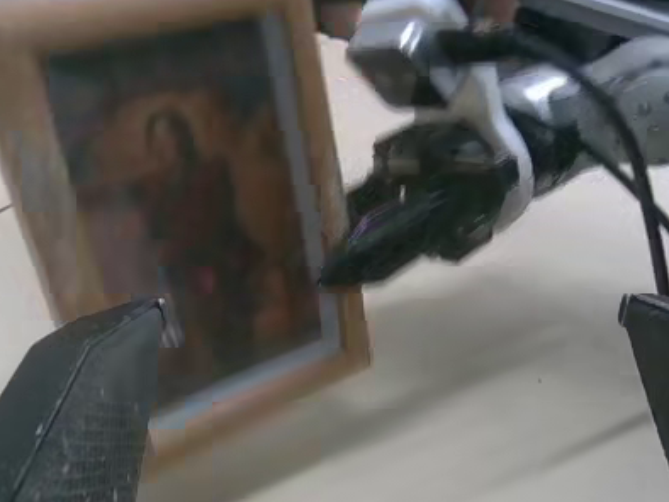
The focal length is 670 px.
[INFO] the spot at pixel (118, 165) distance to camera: 0.219m
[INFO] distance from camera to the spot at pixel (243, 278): 0.252m
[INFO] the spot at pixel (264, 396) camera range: 0.263m
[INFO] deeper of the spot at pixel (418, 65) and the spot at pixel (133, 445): the spot at pixel (418, 65)
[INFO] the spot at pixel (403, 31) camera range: 0.263m
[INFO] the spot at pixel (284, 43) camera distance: 0.241m
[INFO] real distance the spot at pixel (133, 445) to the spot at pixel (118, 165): 0.152m
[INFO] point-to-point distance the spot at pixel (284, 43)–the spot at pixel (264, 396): 0.134m
